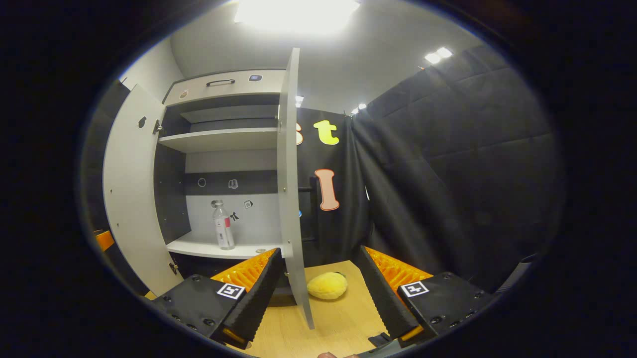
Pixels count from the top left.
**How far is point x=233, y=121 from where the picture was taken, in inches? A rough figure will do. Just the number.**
23

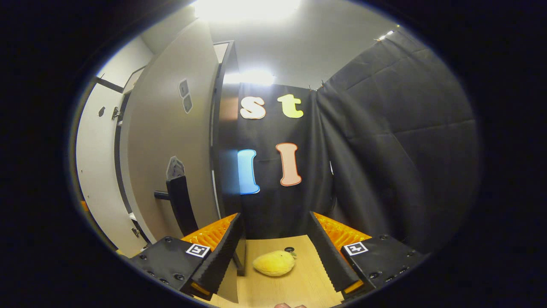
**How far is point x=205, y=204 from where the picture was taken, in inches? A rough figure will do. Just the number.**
9

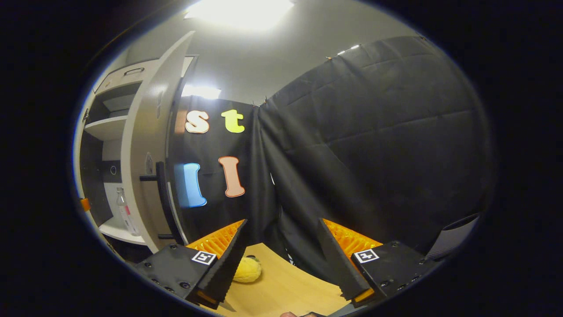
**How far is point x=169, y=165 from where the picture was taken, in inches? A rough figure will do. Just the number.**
10

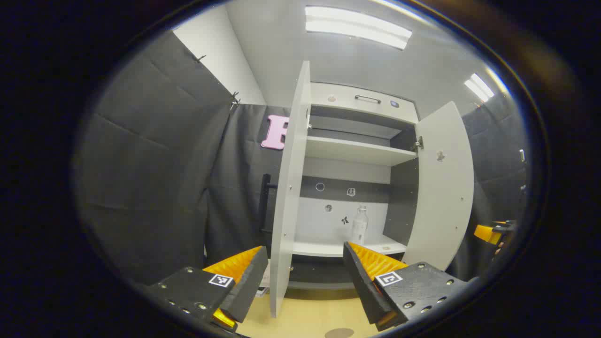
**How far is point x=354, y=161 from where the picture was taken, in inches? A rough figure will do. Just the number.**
30

